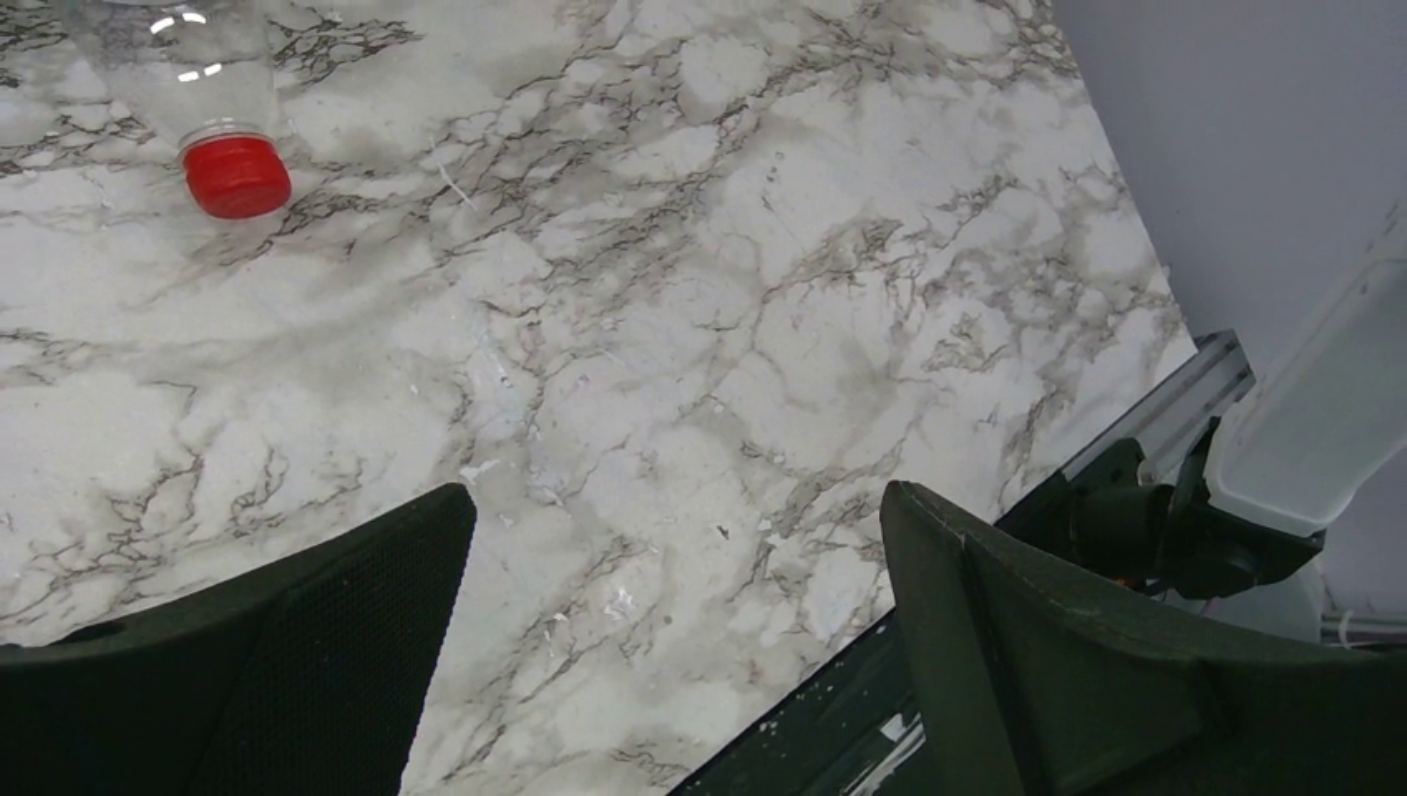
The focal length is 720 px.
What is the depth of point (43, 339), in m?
0.254
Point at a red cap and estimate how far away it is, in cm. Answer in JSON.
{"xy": [236, 174], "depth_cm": 25.3}
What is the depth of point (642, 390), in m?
0.367
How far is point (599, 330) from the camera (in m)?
0.362
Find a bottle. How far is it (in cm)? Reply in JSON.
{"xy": [178, 53], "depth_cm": 29.0}
